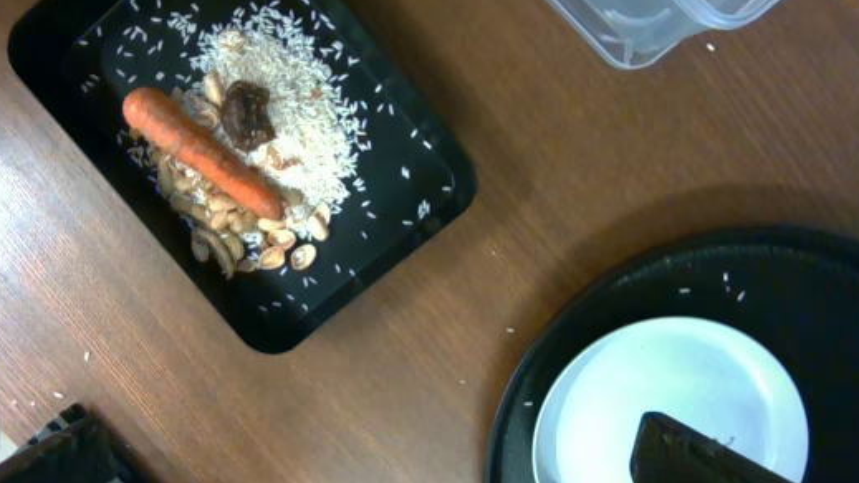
The hand-frame displacement from the fingertips to the black tray at [65, 40] is 21.3 cm left, 4.3 cm up and 31.9 cm forward.
In its own frame, the gripper should go toward the orange carrot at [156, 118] by 14.0 cm left and 0.0 cm up.
The approach-axis offset between the TCP and the orange carrot is 27.2 cm.
